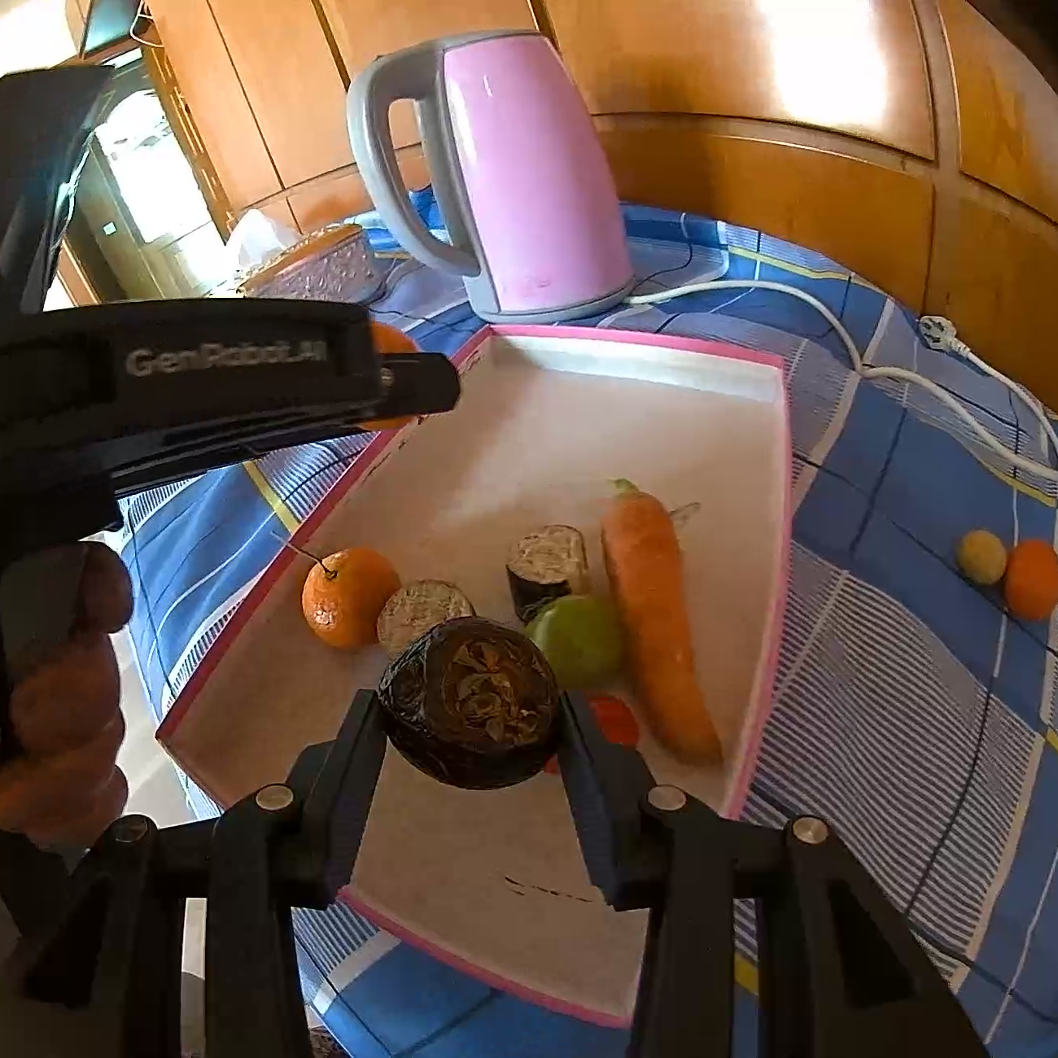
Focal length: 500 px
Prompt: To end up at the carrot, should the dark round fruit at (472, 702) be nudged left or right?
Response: right

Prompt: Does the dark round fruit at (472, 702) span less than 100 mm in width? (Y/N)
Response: Y

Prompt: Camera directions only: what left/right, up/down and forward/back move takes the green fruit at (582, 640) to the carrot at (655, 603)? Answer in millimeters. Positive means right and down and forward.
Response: [26, -10, 6]

